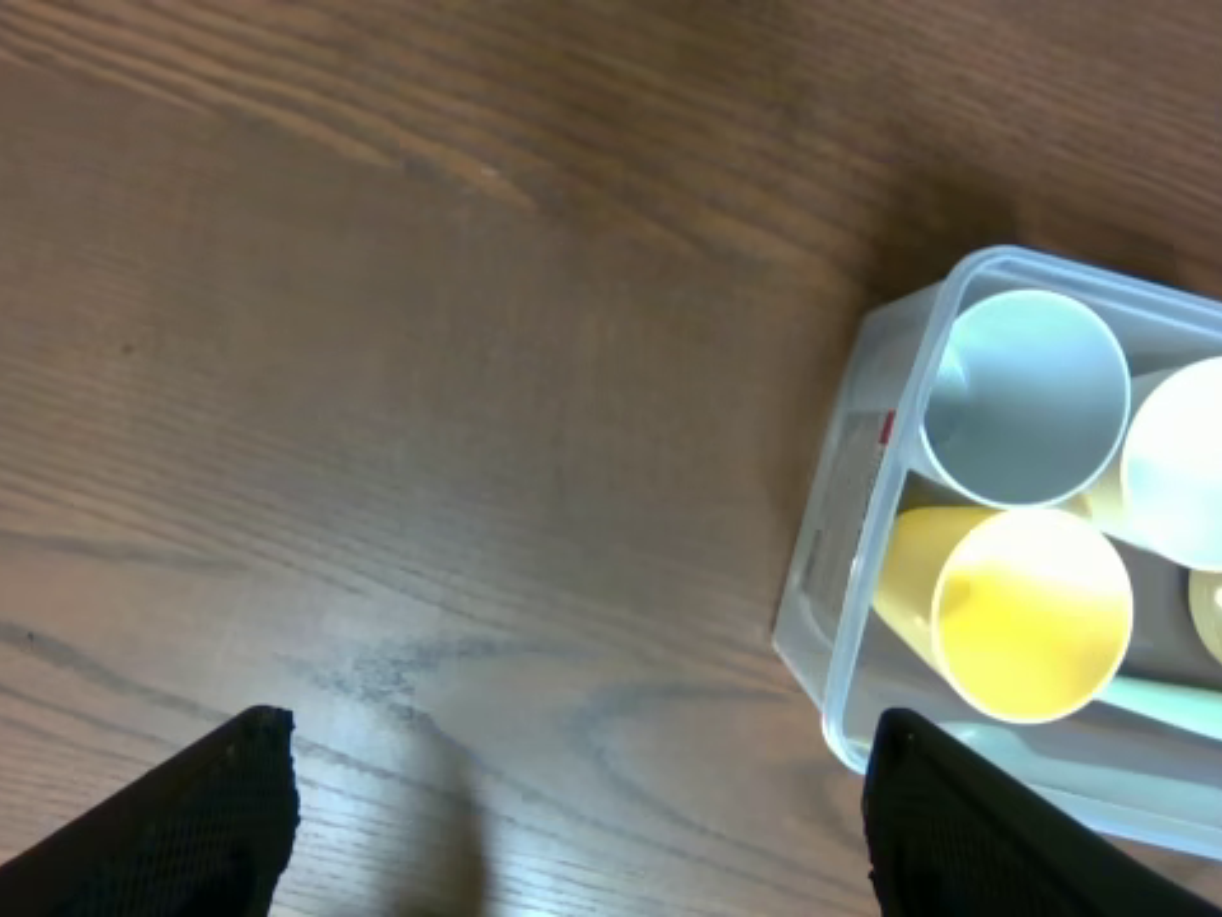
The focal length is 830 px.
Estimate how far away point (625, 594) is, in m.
0.370
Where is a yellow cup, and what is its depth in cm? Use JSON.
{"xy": [1006, 594], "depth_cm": 32.1}
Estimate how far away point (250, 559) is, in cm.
35.7
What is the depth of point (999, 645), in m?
0.315
